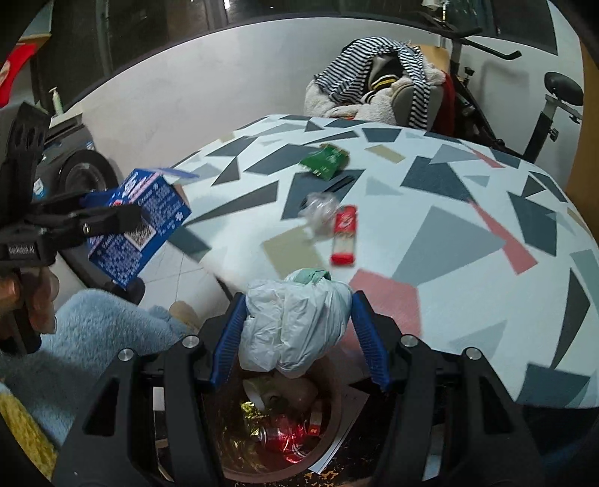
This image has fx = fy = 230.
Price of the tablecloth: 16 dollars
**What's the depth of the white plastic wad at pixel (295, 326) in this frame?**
97 millimeters

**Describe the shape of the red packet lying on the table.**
It is a narrow, flat rectangle.

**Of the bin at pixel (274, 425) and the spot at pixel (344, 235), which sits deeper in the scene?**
The bin

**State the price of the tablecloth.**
The tablecloth costs 16 dollars.

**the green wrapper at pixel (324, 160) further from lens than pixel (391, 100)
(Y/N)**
N

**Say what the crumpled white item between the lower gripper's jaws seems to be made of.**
It seems to be made of thin plastic.

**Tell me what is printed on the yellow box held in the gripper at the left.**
That box is blue, with a QR-style code.

